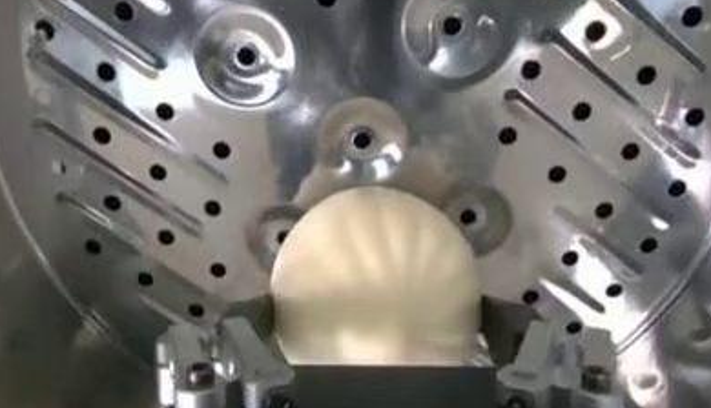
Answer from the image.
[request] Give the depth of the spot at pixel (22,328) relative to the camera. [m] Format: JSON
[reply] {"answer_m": 0.222}
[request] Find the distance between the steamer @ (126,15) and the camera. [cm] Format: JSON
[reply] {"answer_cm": 21.0}
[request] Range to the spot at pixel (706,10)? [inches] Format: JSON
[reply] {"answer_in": 7.7}
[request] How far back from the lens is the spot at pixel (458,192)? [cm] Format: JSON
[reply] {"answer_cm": 23.0}
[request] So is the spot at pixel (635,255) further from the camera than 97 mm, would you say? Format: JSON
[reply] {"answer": true}
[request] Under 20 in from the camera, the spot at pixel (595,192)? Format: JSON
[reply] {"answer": true}
